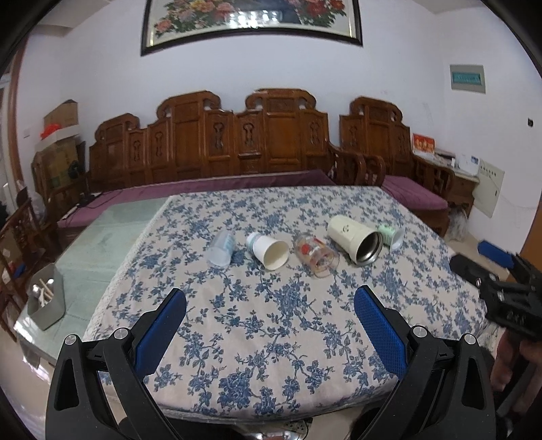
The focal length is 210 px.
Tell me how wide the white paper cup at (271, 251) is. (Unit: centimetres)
5.7
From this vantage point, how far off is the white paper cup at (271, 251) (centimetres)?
44.4
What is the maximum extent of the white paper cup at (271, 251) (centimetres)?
9.9
